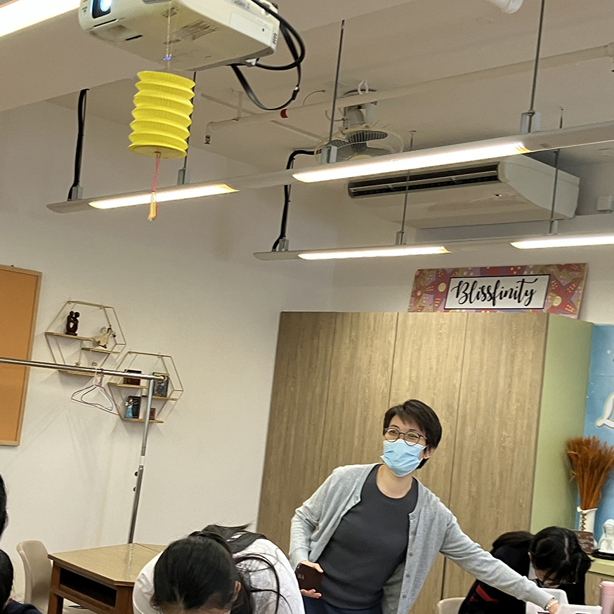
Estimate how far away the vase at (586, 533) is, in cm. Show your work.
Edge pixels: (591, 508), (590, 555)
Actual span ≈ 29.6 cm
Apparent span = √((591 - 590)² + (555 - 508)²) = 47 px
Focal length ≈ 970 px
Depth = focal length × actual span / apparent span = 970 × 29.6 / 47 = 610.9 cm
